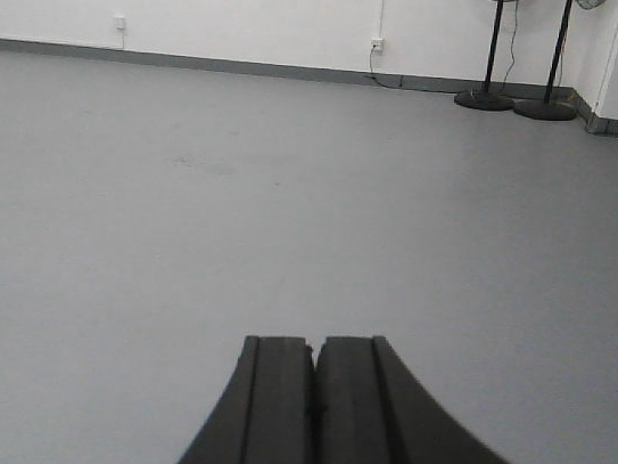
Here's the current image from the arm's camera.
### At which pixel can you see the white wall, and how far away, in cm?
(236, 13), 397 cm

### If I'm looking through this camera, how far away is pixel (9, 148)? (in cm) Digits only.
266

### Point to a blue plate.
Not visible

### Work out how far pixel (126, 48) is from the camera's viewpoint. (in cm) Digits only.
426

